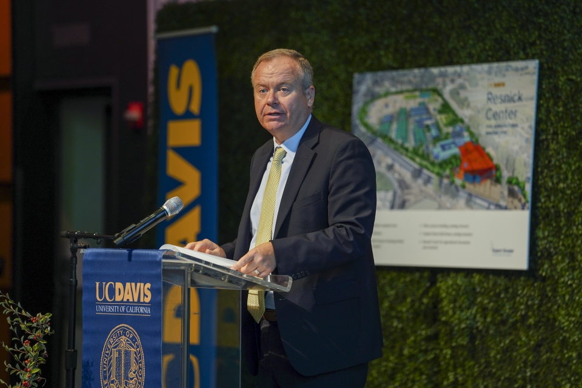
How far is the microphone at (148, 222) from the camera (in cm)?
537.5
